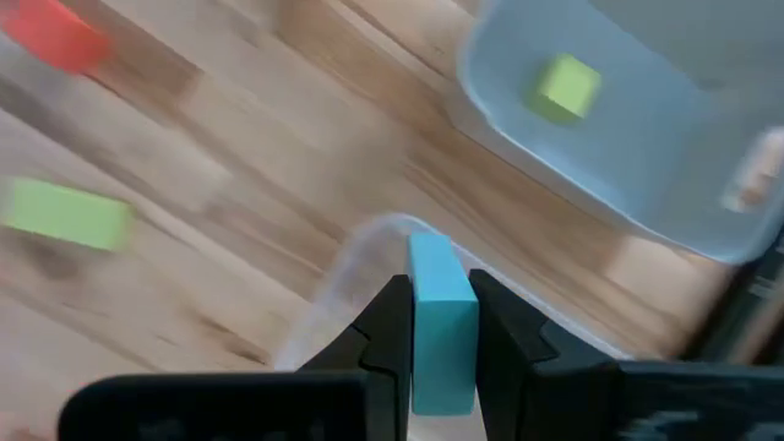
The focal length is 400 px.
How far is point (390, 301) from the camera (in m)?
0.086
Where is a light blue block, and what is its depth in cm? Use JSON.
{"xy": [447, 305], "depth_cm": 8.5}
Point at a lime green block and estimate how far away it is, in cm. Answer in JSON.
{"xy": [69, 214], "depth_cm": 23.4}
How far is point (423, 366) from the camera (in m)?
0.086
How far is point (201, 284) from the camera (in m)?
0.261
